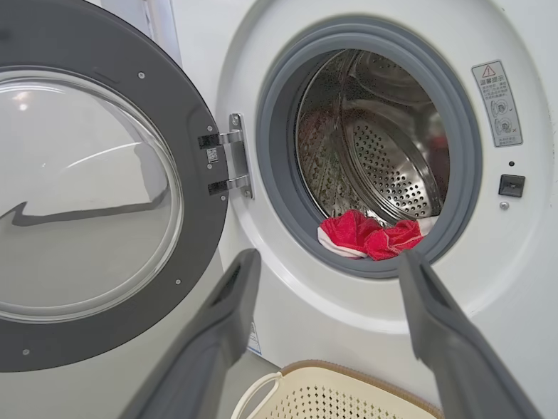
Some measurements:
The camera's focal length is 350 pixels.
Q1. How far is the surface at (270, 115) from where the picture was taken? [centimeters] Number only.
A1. 50.0

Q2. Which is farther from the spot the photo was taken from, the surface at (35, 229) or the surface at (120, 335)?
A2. surface at (120, 335)

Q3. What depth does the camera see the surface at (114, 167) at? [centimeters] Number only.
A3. 45.2

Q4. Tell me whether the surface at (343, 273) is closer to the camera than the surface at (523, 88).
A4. no

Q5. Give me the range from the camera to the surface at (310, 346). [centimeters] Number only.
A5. 60.0

